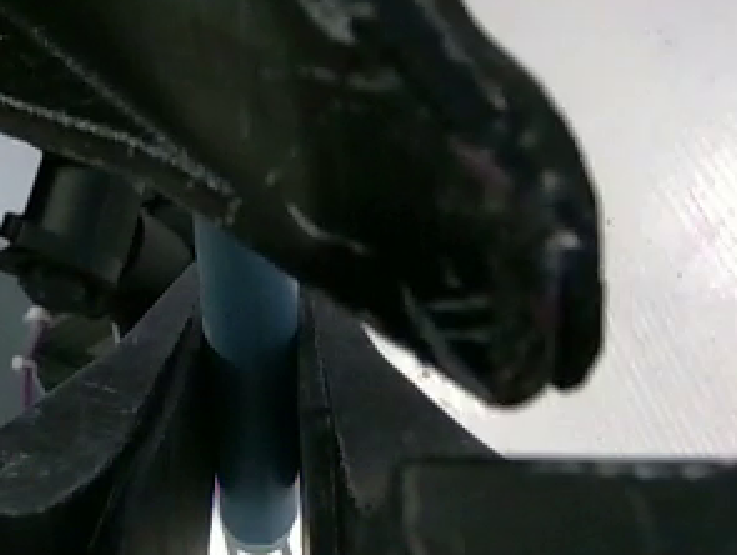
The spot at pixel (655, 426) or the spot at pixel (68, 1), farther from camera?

the spot at pixel (655, 426)

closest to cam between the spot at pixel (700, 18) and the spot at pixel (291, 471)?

the spot at pixel (291, 471)

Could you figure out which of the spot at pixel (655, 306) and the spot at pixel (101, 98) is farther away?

My answer is the spot at pixel (655, 306).

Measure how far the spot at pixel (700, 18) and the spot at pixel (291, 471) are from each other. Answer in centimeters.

Around 45.8 centimetres.

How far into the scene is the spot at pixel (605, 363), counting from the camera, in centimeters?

Depth: 48.0 centimetres.

